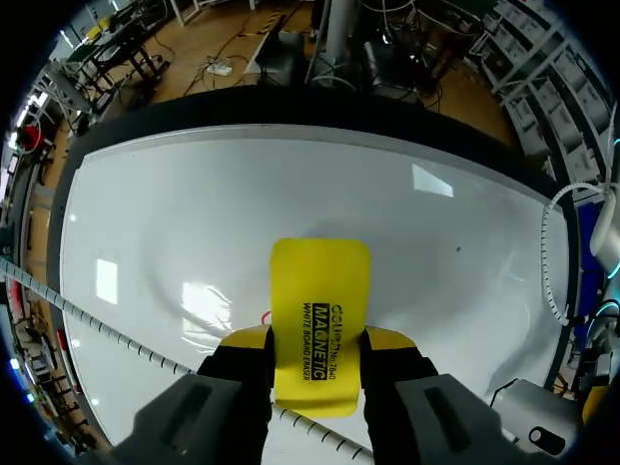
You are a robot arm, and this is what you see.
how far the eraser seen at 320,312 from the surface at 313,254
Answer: 2.7 centimetres
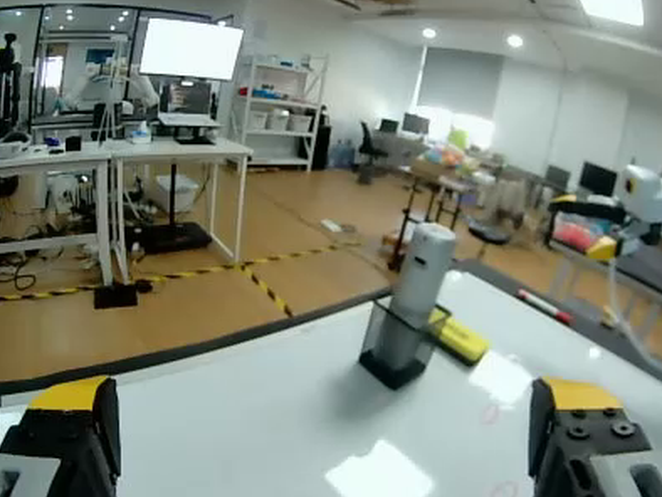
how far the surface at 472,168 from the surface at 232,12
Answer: 408.3 centimetres
